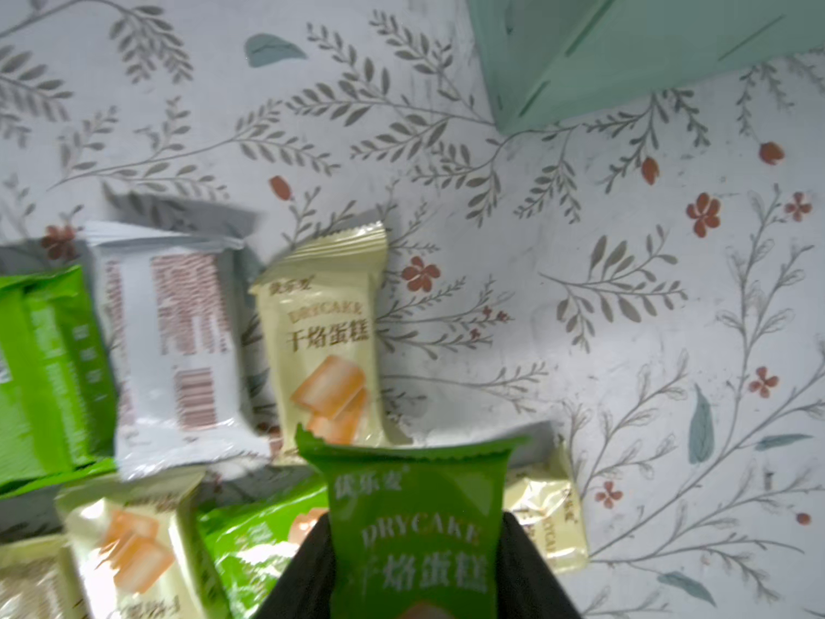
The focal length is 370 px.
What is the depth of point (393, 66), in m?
0.148
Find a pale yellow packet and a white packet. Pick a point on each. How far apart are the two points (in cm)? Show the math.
Pale yellow packet: pixel (540, 497), depth ≈ 14.8 cm
White packet: pixel (165, 292), depth ≈ 13.1 cm
Difference across the image ≈ 15.9 cm
Depth difference = 14.8 − 13.1 = 1.7 cm
Total distance = √(difference across the image² + depth difference²) = √(15.9² + 1.7²) = 16.0 cm
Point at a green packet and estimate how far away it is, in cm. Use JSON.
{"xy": [395, 534], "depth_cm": 7.0}
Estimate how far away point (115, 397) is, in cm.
14.6
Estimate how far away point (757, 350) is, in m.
0.172
